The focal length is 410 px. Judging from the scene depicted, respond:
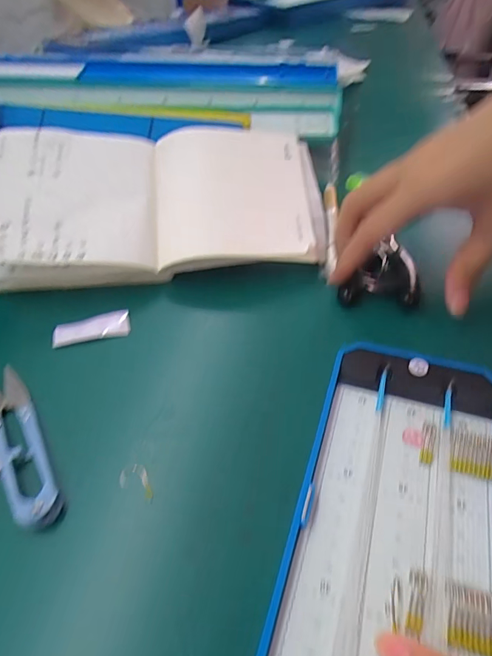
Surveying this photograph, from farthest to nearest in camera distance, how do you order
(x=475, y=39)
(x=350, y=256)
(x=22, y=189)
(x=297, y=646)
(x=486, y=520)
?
1. (x=475, y=39)
2. (x=22, y=189)
3. (x=350, y=256)
4. (x=486, y=520)
5. (x=297, y=646)

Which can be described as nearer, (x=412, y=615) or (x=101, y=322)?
(x=412, y=615)

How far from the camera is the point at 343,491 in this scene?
18.4 cm

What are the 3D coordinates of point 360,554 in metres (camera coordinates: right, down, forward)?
(0.048, 0.096, 0.165)

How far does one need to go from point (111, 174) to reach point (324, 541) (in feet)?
0.965

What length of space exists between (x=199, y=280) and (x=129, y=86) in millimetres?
311

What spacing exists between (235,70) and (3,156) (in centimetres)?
30.6

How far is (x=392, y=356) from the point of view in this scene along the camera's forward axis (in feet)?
0.765

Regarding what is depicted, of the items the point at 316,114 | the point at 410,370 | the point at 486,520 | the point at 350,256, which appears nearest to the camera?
the point at 486,520

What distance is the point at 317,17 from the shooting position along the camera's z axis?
87.0 centimetres

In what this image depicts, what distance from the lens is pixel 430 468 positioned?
0.189m

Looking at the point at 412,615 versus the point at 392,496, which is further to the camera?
the point at 392,496

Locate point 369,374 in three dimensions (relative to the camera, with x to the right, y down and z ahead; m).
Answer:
(0.070, 0.027, 0.229)

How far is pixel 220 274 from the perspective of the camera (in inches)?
12.53

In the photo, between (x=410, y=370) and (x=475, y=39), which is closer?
(x=410, y=370)

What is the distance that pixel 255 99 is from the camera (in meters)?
0.475

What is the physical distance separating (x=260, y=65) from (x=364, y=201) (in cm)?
37.0

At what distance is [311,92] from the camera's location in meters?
0.471

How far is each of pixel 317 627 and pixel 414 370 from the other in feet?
0.451

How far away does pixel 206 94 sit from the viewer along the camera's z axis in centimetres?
47.9

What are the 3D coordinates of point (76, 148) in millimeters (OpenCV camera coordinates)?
(-129, -135, 332)

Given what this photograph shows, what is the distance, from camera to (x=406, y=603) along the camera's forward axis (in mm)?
149

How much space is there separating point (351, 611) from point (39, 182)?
1.084ft
